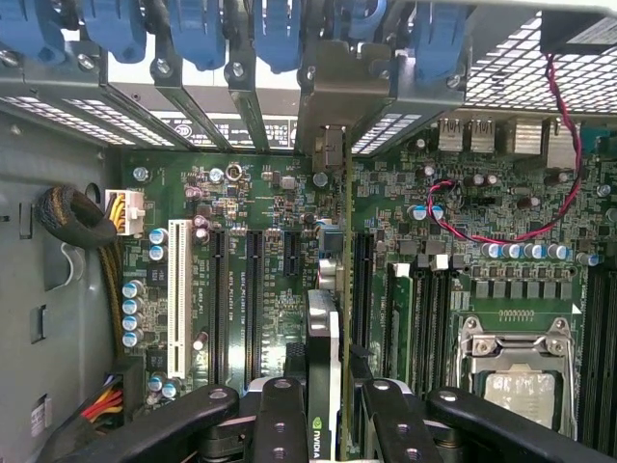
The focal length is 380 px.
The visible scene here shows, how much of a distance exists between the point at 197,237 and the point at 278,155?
0.211 ft

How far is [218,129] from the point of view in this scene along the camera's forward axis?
16.5 centimetres

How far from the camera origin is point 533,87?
0.492ft

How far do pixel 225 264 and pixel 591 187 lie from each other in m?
0.222

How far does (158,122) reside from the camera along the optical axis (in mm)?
151

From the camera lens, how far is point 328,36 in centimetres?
10.1

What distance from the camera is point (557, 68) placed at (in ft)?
0.422

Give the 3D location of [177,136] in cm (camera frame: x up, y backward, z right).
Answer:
(4.7, -17.8, -6.1)

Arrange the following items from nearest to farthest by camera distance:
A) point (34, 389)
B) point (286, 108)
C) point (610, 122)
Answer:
point (286, 108) → point (34, 389) → point (610, 122)

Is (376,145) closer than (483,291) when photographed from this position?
Yes

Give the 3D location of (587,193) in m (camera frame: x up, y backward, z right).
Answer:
(0.026, -0.225, 0.168)

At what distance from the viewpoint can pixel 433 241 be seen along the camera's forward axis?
220mm

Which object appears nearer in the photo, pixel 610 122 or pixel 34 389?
pixel 34 389

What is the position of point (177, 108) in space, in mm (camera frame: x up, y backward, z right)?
(43, -127, -44)

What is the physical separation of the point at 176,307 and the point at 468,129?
185 millimetres

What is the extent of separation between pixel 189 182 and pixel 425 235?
0.138 metres

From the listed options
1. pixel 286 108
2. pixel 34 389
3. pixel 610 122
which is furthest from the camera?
pixel 610 122

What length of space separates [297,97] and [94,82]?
0.058 meters

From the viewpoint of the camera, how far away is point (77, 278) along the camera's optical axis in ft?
0.589

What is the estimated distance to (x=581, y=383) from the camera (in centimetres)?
23.0

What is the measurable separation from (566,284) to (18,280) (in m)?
0.278

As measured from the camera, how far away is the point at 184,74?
106mm

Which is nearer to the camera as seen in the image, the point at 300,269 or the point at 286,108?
the point at 286,108
